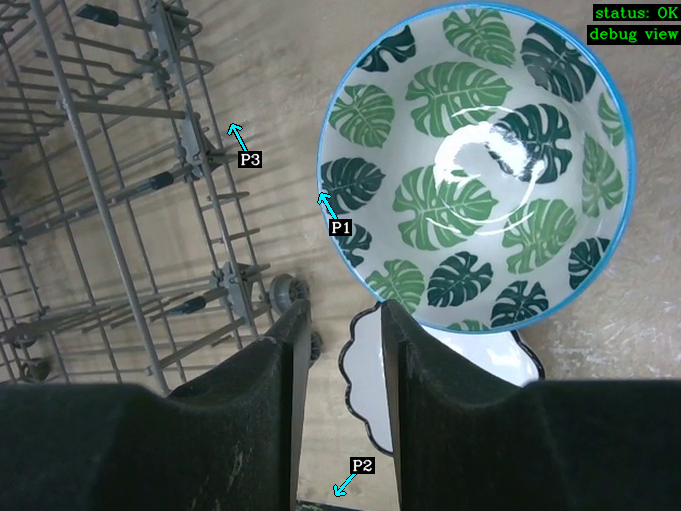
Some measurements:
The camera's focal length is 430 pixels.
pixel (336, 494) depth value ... 404 millimetres
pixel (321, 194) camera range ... 193 millimetres
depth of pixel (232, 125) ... 369 millimetres
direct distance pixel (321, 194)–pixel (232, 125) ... 213 millimetres
